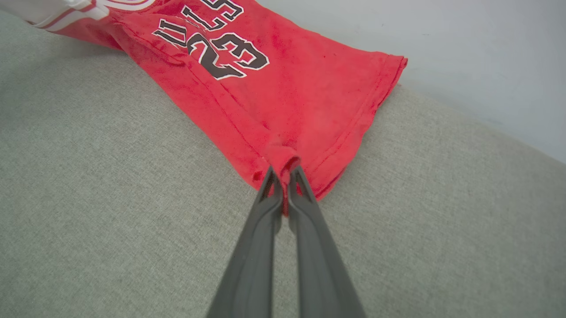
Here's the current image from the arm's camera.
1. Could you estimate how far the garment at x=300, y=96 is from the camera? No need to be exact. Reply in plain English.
About 0.23 meters.
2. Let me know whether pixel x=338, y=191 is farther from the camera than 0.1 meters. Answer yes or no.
Yes
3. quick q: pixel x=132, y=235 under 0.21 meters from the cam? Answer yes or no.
Yes
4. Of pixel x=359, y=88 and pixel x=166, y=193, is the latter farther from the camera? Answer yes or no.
No
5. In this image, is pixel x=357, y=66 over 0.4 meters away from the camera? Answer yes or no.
No
